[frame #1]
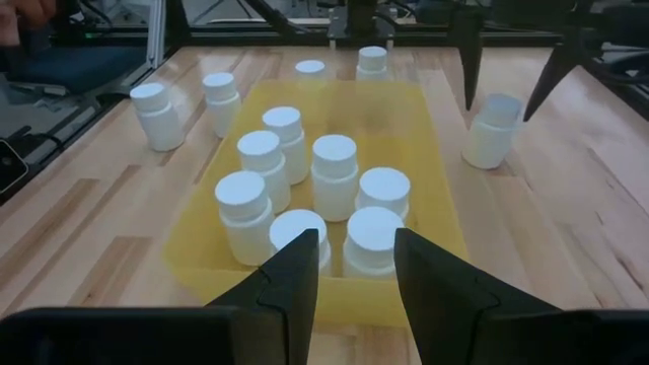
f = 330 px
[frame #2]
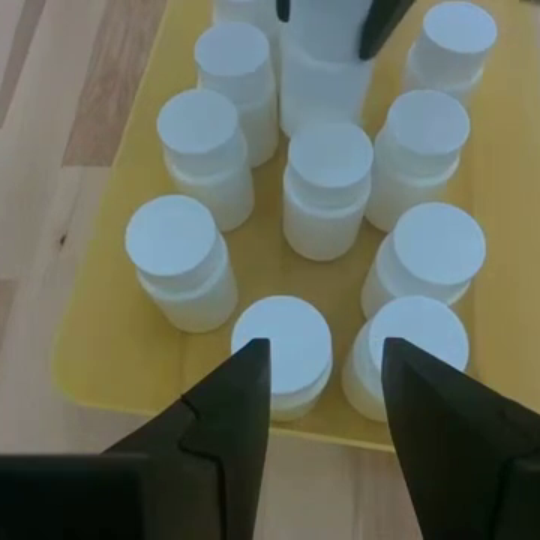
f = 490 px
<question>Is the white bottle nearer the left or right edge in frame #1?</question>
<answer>Left</answer>
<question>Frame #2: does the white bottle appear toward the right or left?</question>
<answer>Left</answer>
